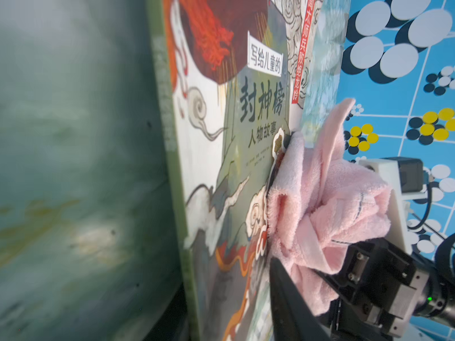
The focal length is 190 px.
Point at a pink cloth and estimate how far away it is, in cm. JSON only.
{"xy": [328, 197], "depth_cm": 15.2}
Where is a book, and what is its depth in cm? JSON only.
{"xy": [231, 71], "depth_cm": 7.5}
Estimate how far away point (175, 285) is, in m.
0.087
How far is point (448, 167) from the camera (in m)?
0.492
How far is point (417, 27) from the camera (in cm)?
47.9
